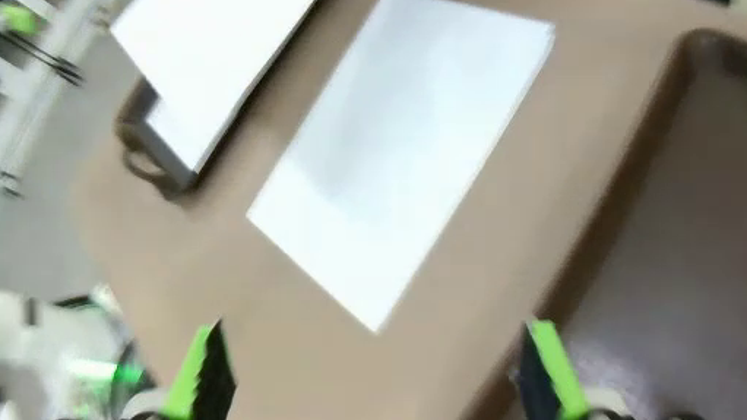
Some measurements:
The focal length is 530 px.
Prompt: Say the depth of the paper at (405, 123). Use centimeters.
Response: About 48.6 cm.

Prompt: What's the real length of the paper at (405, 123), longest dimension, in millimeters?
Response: It comes to about 302 mm.

